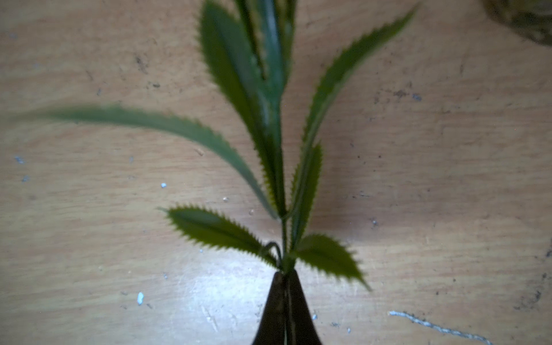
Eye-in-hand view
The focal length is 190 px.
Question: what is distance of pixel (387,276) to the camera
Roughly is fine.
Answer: That's 0.11 meters.

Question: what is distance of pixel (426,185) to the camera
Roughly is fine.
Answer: That's 0.10 meters.

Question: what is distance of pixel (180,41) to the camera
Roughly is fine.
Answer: That's 0.10 meters.

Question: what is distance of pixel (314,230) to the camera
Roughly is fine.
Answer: That's 0.11 meters.

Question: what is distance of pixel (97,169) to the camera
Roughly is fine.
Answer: That's 0.11 meters.

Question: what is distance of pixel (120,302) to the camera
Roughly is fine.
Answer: That's 0.13 meters.

